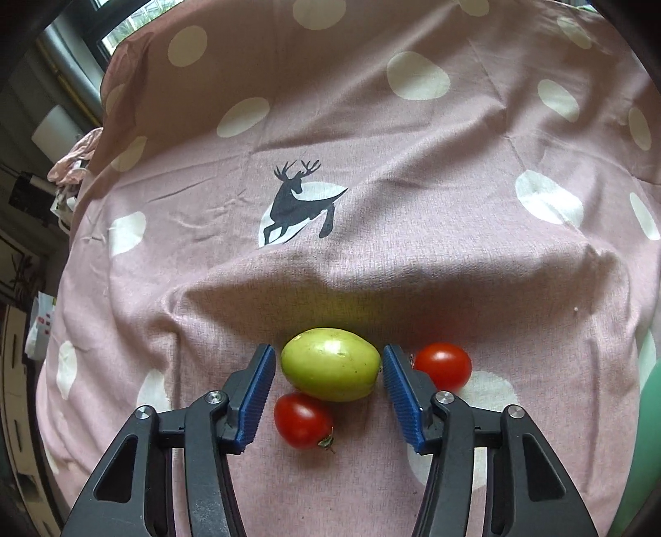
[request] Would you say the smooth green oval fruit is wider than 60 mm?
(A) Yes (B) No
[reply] (B) No
